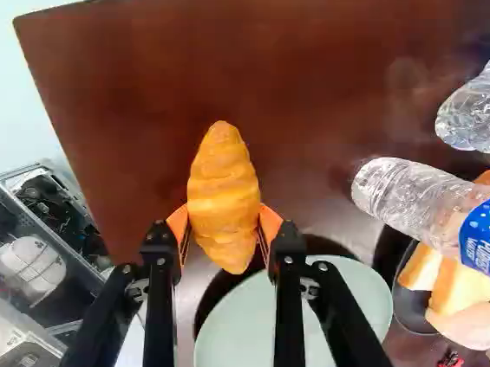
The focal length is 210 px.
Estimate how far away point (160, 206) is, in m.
0.20
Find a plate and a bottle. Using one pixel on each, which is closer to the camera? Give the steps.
Plate: at (233, 349), depth ≈ 26.0 cm
Bottle: at (441, 209), depth ≈ 14.2 cm
Compare the depths: 14.2 < 26.0
Closer: bottle
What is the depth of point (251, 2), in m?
0.16
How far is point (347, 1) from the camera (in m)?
0.17
